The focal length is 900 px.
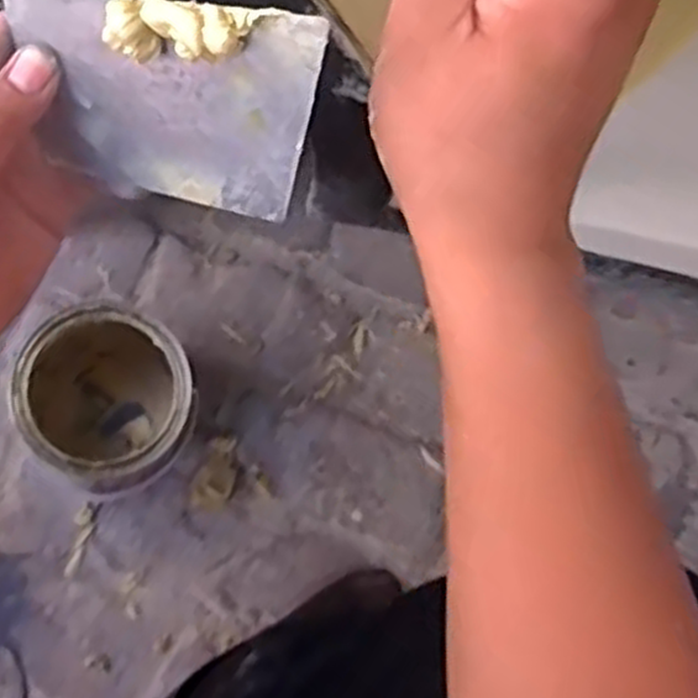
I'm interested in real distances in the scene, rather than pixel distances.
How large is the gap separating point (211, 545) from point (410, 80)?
721 millimetres

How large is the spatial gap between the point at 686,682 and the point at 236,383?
68.5cm

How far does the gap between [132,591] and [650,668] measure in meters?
0.676

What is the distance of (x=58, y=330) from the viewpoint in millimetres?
784

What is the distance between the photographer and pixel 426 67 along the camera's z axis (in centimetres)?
27.2

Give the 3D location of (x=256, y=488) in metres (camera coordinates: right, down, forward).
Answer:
(-0.099, 0.140, 0.940)

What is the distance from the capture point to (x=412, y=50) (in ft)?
0.902

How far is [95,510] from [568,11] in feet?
2.488

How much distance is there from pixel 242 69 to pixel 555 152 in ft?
0.328

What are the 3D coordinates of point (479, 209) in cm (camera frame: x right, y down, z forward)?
(3.9, -4.4, 28.4)

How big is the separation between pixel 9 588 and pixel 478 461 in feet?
2.290

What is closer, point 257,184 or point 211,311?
point 257,184

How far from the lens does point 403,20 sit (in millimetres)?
278

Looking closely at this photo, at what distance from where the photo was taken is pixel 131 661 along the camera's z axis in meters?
0.884

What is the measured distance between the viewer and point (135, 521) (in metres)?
0.911

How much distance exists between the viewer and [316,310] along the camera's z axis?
98.6 cm

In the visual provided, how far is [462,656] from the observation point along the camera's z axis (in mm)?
347

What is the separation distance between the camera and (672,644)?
0.321 meters

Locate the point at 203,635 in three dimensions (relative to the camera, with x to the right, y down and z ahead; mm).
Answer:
(-146, 275, 901)
